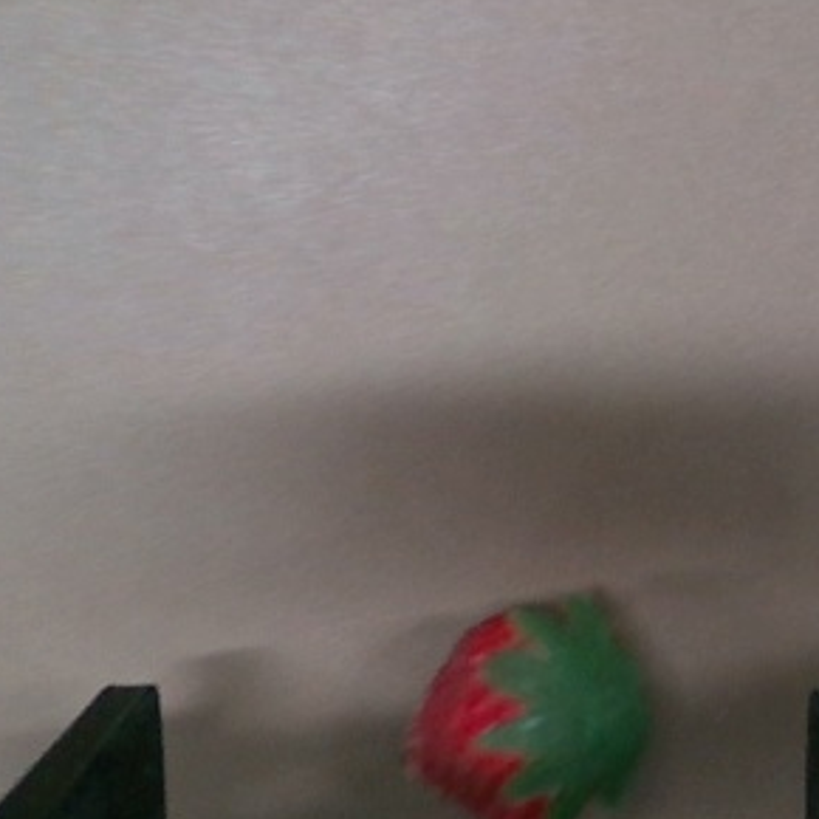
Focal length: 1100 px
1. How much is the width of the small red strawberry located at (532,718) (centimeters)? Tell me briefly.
About 3.1cm, judging by the image.
